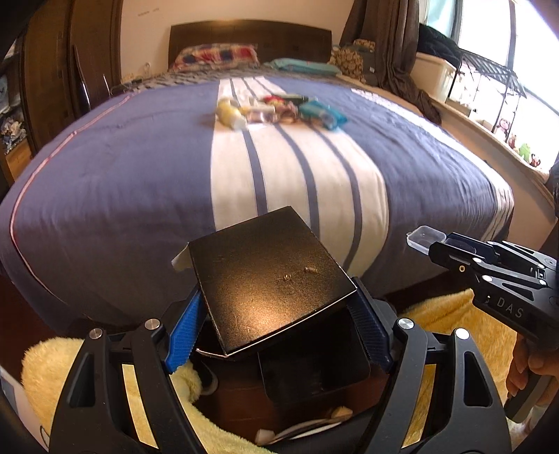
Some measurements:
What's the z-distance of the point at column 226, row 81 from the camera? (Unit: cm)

Close to 71.7 cm.

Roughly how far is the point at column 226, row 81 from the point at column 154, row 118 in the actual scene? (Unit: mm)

roughly 527 mm

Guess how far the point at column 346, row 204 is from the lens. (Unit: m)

0.226 m or so.

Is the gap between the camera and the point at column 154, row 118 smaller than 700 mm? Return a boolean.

true

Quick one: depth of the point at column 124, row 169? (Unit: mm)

Maybe 206 mm.

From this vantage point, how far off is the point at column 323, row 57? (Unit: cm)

I'd say 152.2 cm.

